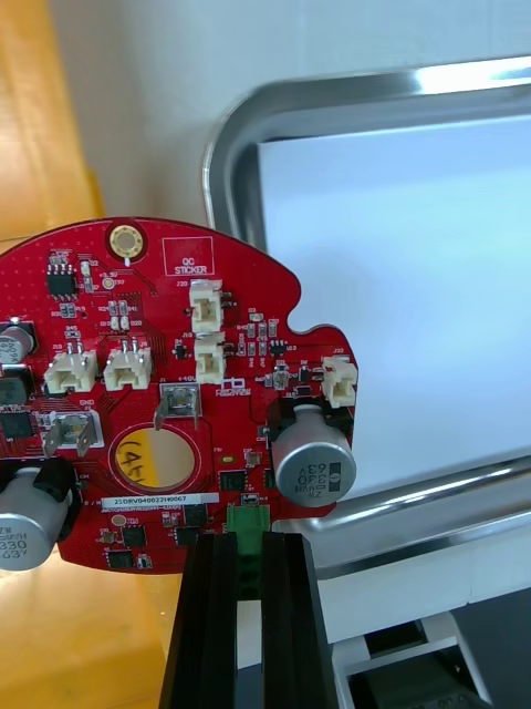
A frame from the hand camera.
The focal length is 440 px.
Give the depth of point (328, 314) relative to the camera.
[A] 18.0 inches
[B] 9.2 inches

B

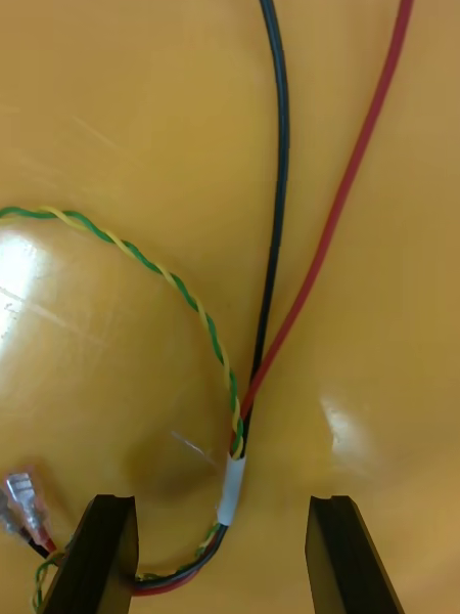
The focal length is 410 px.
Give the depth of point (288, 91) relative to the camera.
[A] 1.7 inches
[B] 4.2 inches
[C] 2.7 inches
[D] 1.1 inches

C

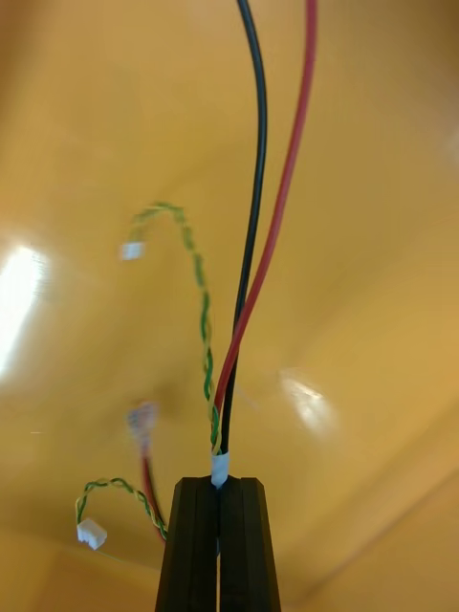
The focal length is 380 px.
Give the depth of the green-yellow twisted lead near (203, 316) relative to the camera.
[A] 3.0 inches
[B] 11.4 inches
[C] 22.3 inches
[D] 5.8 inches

D

